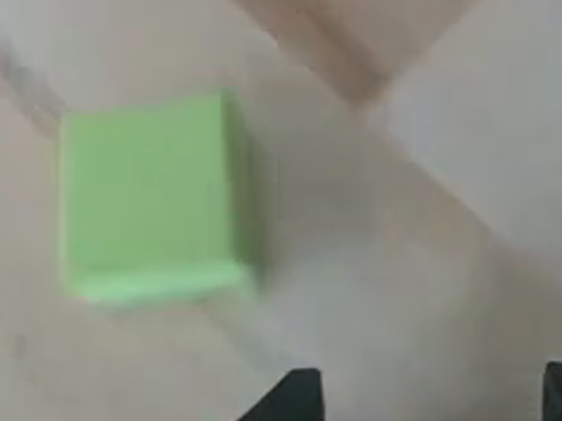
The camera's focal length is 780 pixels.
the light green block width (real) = 3.0 cm.
